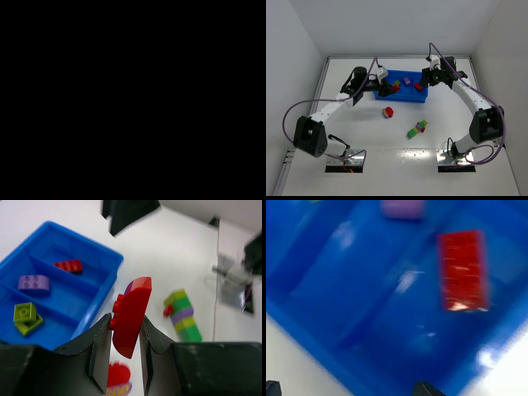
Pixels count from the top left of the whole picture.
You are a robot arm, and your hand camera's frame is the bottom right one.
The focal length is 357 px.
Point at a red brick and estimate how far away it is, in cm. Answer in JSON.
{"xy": [460, 268], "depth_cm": 28.6}
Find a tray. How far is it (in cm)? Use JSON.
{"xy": [372, 391], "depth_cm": 25.1}
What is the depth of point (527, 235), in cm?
29.0
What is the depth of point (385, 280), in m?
0.32
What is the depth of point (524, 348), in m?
0.30
